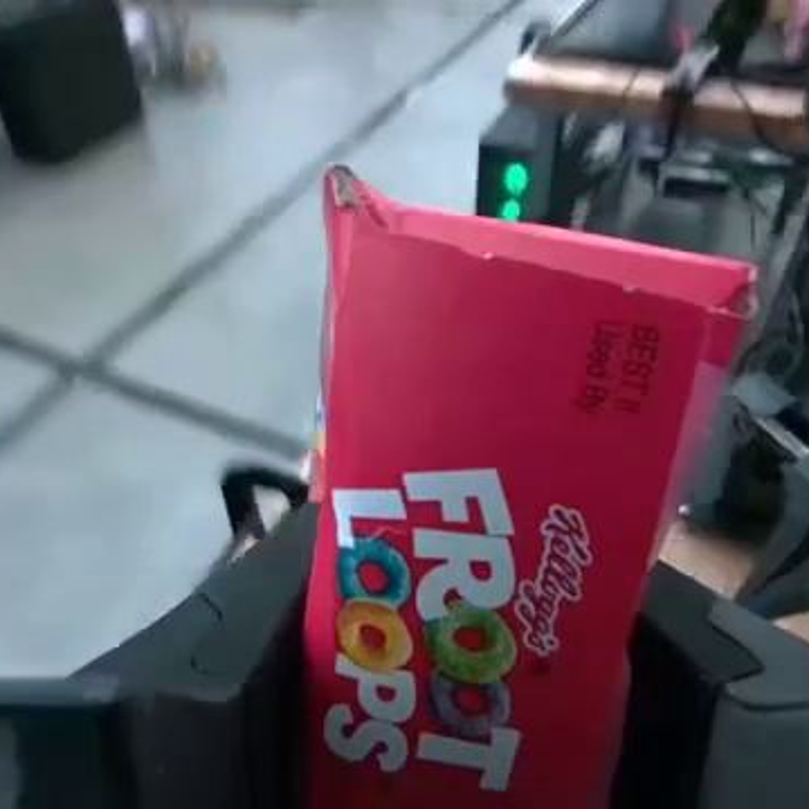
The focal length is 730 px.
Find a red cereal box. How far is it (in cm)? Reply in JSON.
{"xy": [533, 340], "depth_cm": 6.2}
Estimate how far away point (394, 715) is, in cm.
7.1
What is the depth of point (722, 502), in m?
0.634
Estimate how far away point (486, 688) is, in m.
0.069
